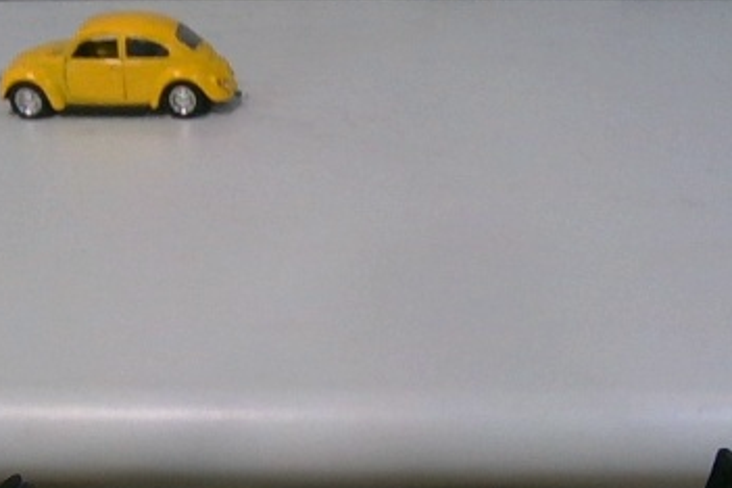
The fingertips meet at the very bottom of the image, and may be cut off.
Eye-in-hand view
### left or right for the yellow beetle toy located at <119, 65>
left

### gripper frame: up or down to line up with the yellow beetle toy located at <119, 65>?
down

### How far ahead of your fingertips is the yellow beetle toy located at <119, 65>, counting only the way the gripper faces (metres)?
about 0.344 m

